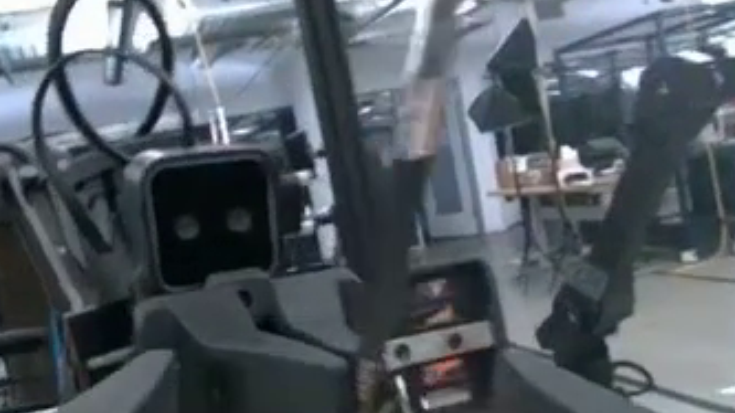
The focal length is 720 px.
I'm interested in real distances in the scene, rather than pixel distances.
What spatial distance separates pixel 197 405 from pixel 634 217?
0.720 m

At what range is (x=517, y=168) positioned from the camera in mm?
5234

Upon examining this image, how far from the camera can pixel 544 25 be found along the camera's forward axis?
5217 mm

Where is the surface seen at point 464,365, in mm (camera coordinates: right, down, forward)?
(32, 54, 245)

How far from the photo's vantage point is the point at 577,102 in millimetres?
5186

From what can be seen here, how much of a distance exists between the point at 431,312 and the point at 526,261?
507.0 centimetres

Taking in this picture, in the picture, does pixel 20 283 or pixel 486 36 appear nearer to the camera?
pixel 20 283

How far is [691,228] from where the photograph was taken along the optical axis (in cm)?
572.9

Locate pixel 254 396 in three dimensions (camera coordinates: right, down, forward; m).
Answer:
(-0.024, 0.041, 0.151)

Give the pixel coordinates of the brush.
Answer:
[420, 102]

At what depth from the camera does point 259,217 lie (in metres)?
0.244

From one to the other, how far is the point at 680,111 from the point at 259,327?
66.0cm

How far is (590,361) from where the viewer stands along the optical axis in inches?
33.47

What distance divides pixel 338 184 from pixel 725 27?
508.4cm

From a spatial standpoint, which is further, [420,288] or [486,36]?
[486,36]

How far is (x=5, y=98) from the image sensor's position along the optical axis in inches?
179.37

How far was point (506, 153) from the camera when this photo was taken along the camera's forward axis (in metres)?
5.232
